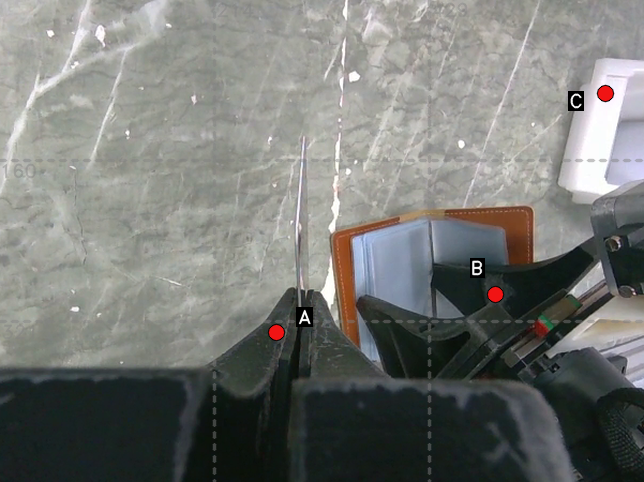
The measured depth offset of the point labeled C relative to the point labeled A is 10.5 in.
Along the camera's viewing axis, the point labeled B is 10.6 in out.
